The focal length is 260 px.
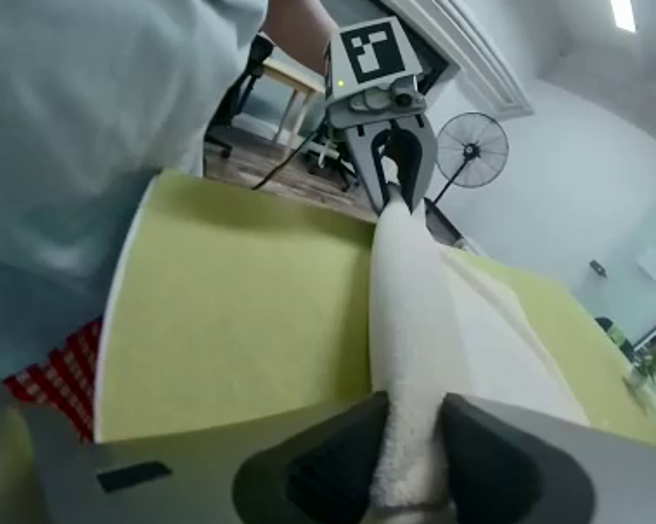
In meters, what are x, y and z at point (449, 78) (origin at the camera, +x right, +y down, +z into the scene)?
(1.313, -2.283, 2.570)

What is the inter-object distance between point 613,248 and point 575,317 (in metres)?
2.210

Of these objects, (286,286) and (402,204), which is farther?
(402,204)

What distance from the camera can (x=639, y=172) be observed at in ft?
4.172

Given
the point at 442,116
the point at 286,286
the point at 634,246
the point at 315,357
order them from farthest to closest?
the point at 442,116
the point at 634,246
the point at 286,286
the point at 315,357

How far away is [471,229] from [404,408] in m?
3.427

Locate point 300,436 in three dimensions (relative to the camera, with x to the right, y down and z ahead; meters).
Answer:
(-0.011, 0.050, 0.070)

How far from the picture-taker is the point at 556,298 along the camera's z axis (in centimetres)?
51.3

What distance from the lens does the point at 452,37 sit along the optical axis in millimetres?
2021

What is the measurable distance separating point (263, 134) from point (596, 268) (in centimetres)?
359.1

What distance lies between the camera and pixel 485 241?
277.6 cm

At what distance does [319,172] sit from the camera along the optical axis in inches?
106.25

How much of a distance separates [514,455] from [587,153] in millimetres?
3388

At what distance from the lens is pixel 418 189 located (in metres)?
0.259

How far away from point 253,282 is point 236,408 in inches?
2.96

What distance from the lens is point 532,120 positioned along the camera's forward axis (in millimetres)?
2384

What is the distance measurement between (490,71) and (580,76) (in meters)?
1.244

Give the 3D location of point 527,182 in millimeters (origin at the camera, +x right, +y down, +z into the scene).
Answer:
(2255, -982, 2386)

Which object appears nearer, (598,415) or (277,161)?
(598,415)

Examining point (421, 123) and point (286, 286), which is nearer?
point (286, 286)

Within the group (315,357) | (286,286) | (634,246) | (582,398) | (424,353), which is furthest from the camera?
(634,246)

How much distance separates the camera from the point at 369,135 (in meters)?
0.254

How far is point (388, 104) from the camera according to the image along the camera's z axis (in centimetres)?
23.7
